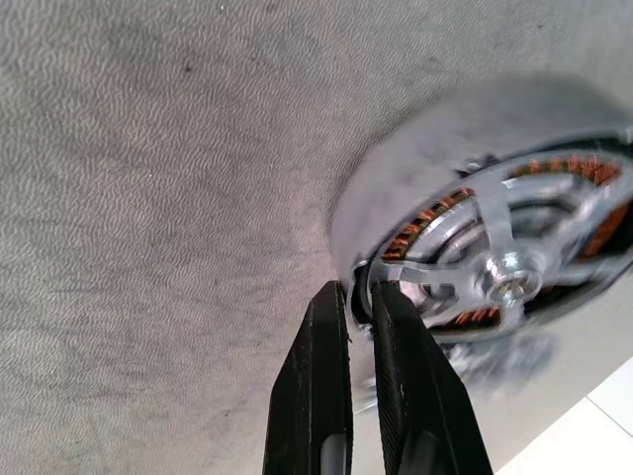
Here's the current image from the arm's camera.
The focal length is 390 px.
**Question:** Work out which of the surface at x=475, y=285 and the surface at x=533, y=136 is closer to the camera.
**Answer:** surface at x=533, y=136

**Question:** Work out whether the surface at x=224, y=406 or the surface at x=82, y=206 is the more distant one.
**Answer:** surface at x=224, y=406

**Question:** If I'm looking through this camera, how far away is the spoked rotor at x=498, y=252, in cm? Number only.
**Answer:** 10.2

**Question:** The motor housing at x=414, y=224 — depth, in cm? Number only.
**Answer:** 9.4

